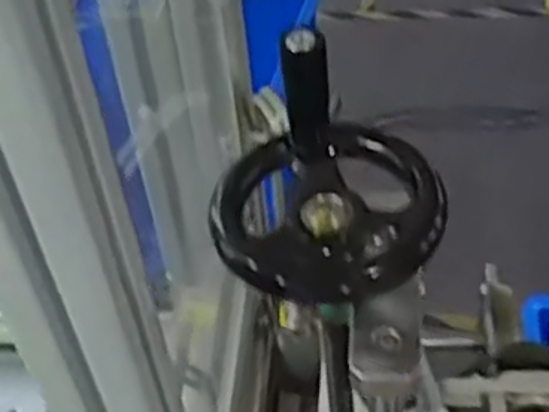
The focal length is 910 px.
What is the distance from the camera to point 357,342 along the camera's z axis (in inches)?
15.70

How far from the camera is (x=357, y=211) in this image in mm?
374

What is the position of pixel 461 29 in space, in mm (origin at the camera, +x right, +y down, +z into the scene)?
(519, -485, 2567)

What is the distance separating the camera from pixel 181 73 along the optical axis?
0.553 metres

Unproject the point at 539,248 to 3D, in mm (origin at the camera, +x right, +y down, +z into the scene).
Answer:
(609, 98, 2076)

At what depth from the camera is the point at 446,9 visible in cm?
249.7

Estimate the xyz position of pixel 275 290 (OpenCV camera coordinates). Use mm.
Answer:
(0, 33, 352)

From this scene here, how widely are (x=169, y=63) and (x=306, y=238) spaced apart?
0.710 ft

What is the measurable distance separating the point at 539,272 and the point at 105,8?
1.772 m

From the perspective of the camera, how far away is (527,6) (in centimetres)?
248.7

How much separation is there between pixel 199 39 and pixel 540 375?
278 millimetres

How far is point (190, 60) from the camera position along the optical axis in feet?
1.800

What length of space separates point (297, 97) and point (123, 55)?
20.3cm

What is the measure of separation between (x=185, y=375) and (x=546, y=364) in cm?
21.4

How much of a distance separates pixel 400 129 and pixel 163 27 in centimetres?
178.7

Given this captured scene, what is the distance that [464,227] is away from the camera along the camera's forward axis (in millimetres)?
2168

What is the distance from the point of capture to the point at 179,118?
1.875 feet

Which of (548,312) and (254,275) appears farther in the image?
(548,312)

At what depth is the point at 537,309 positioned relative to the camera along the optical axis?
83.9 cm
